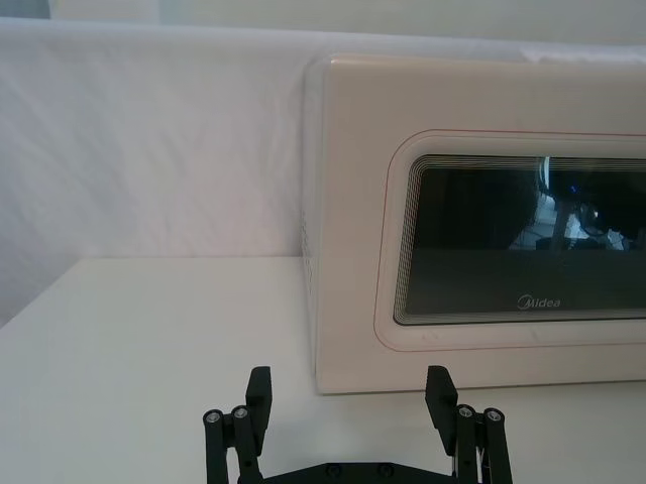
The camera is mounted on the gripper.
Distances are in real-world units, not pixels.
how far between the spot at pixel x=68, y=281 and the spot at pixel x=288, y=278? ~26.4cm.
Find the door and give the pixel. x=454, y=151
